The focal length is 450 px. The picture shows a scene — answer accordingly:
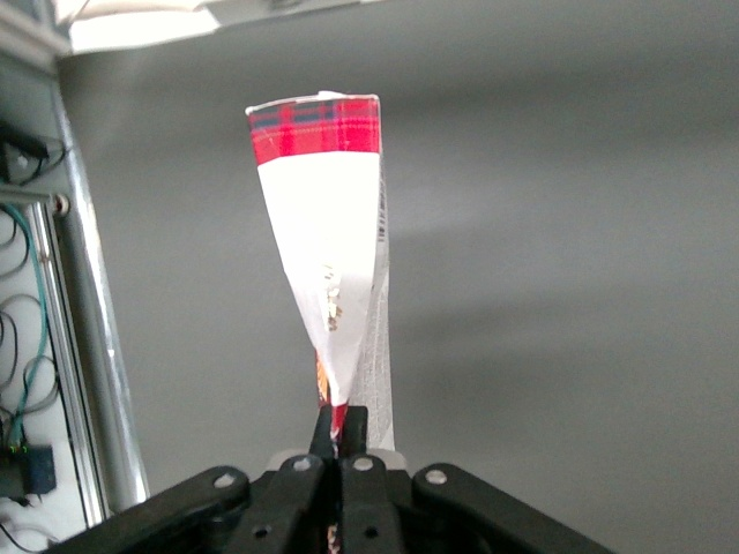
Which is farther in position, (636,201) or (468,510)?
(636,201)

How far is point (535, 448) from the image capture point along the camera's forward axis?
1.665ft

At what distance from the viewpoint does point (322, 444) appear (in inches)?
5.11

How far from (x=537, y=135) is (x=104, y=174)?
1.624 ft

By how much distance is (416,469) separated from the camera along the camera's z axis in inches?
20.43

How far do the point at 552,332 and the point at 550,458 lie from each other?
0.145m

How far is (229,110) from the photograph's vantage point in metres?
0.504

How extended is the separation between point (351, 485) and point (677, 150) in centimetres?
52.4

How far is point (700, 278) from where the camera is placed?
18.85 inches

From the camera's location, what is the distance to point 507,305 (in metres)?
0.498

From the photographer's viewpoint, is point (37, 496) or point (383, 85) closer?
point (383, 85)

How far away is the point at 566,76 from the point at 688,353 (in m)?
0.328

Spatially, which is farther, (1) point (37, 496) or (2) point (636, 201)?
(1) point (37, 496)

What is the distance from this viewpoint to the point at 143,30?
500 mm

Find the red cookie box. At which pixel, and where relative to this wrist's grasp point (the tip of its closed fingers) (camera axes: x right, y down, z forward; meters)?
(328, 266), offset (-0.001, -0.057, -0.033)

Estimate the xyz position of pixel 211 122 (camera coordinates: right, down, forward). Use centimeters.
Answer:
(-18.3, -18.2, 50.7)

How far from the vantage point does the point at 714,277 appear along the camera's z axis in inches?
18.81

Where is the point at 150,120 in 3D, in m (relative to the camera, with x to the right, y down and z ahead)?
(-0.255, -0.187, 0.511)
